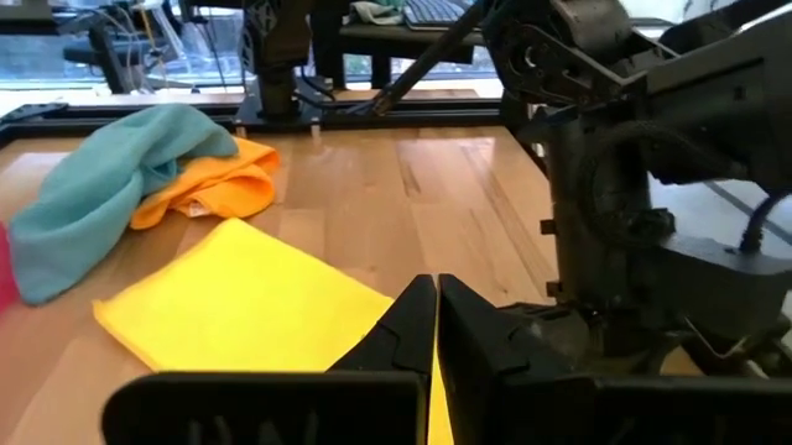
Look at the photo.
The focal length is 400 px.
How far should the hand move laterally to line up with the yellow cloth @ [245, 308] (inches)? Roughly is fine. 5 left
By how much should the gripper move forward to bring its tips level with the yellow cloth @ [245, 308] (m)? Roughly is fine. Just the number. 0.19
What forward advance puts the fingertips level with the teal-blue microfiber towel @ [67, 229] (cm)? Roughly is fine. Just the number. 21
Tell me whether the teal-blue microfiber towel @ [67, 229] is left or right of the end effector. left
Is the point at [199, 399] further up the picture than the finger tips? no
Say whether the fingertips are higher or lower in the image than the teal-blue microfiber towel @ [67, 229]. lower
